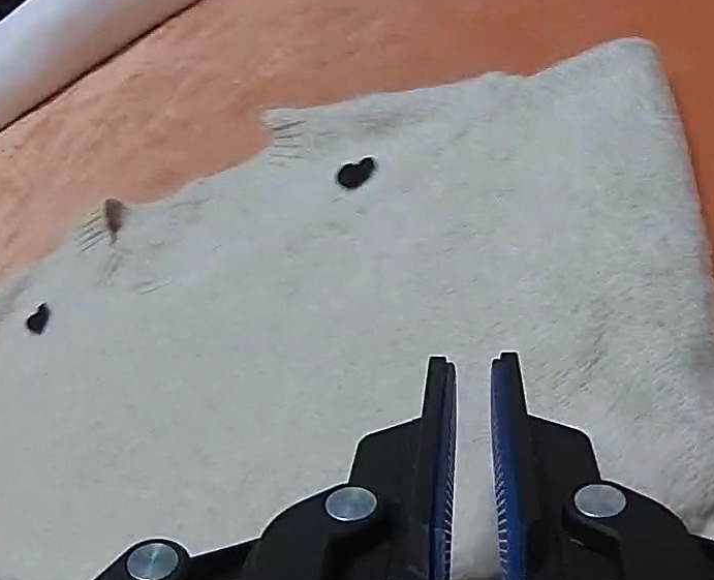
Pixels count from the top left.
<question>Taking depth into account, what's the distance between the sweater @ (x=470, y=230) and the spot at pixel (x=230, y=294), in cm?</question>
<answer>10.8 cm</answer>
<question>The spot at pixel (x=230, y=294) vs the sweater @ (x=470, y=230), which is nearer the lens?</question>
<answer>the sweater @ (x=470, y=230)</answer>
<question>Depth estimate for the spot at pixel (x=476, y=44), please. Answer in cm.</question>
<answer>31.4 cm</answer>
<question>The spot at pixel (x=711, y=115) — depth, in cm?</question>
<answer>20.5 cm</answer>
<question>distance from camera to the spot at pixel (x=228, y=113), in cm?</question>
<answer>41.6 cm</answer>
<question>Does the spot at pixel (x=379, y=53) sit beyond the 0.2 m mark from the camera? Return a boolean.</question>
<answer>true</answer>
